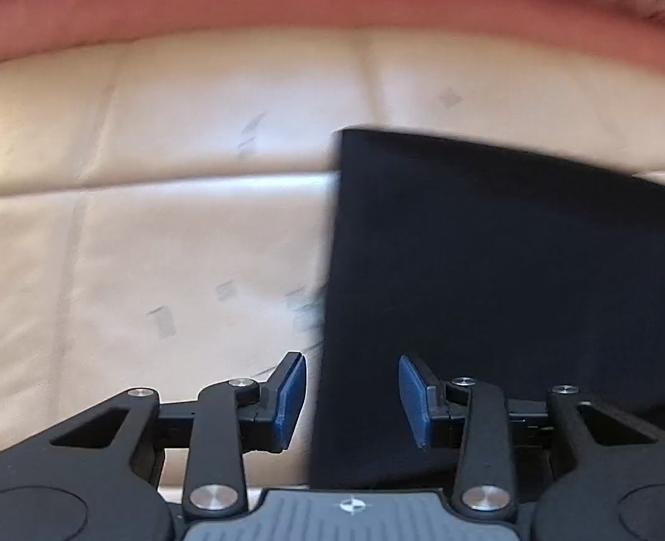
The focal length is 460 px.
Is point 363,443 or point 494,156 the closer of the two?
point 363,443

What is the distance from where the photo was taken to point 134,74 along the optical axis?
30.9 centimetres

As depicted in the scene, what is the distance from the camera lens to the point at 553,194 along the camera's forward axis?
27.1 cm

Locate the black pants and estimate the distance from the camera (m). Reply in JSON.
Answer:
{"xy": [566, 286], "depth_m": 0.247}

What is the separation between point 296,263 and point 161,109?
15.3cm

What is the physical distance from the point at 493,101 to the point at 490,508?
12.66 inches

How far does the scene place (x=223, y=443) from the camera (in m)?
0.078

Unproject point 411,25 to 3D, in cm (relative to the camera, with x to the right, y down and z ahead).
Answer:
(6.7, -21.0, 35.6)

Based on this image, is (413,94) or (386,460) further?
(413,94)

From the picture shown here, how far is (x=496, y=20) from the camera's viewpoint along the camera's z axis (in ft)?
1.204

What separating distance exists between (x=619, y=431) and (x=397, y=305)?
0.534 feet

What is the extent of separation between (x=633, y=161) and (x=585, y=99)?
70 mm

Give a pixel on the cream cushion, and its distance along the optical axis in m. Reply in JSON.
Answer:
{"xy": [101, 241], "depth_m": 0.247}

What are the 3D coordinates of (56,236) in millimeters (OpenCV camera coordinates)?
(-168, -19, 246)

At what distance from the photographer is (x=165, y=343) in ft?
0.738

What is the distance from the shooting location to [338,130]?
293mm

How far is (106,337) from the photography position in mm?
223

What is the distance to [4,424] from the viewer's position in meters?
0.195

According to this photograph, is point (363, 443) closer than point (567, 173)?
Yes
